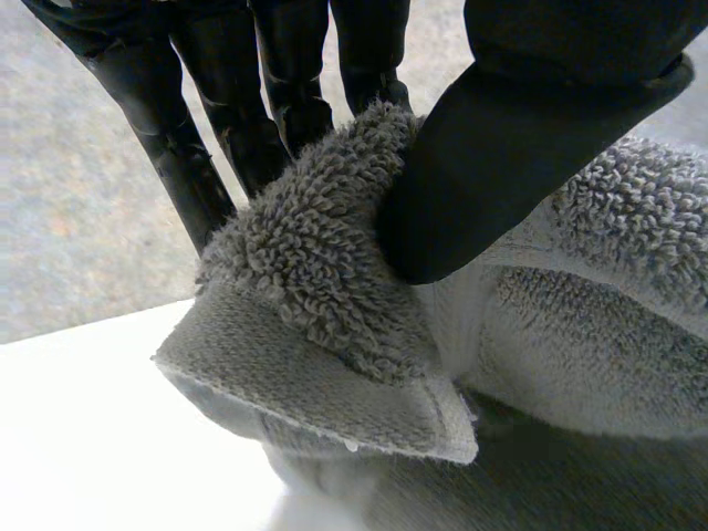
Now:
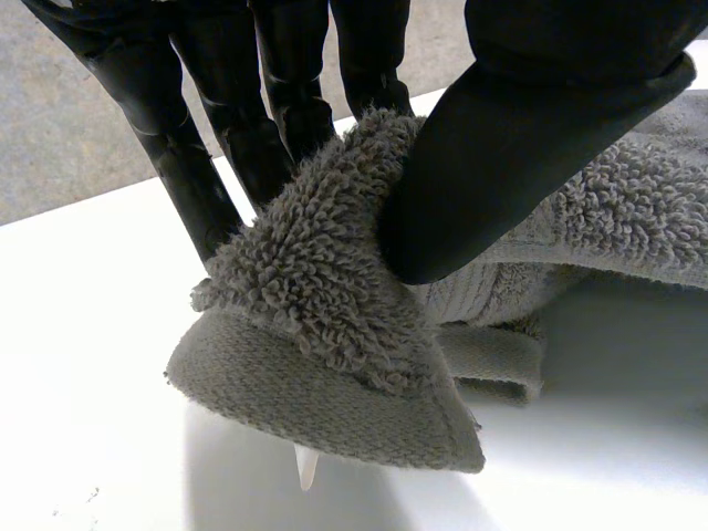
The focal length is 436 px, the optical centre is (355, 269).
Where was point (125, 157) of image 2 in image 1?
[128, 288]
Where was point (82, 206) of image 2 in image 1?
[76, 334]
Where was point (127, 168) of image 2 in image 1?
[129, 299]
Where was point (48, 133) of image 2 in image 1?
[59, 262]
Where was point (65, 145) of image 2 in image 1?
[73, 273]
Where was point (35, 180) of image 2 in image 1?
[36, 305]
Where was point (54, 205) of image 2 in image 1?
[49, 330]
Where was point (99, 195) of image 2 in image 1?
[96, 322]
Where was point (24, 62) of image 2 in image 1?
[53, 199]
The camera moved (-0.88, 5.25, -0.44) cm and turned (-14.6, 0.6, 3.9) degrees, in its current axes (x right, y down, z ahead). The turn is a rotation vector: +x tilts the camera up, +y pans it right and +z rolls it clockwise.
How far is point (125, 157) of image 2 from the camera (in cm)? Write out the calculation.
Match in image 1: (128, 288)
Lens distortion: small
Without the rotation = (128, 288) rotated by (14.6, -0.6, -3.9) degrees = (116, 192)
Disparity in y = 192 - 157 = 35 px
Pixels from centre = 192 - 269 = -77 px
Depth = (focal length * move down - pixels from centre * move ahead) / disparity = (436 * 5.25 - (-77) * (-0.44)) / 35 = (2289 - 33.88) / 35 = 2255.12 / 35 = 64.4 cm
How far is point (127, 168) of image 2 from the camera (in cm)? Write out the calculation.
Match in image 1: (129, 299)
Lens distortion: small
Without the rotation = (129, 299) rotated by (14.6, -0.6, -3.9) degrees = (120, 203)
Disparity in y = 203 - 168 = 35 px
Pixels from centre = 203 - 269 = -66 px
Depth = (focal length * move down - pixels from centre * move ahead) / disparity = (436 * 5.25 - (-66) * (-0.44)) / 35 = (2289 - 29.04) / 35 = 2259.96 / 35 = 64.6 cm
